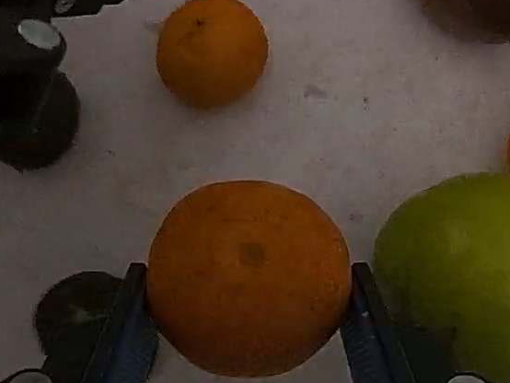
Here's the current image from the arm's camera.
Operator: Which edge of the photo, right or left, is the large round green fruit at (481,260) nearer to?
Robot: right
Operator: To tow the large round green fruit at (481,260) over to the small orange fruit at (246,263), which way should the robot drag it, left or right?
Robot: left
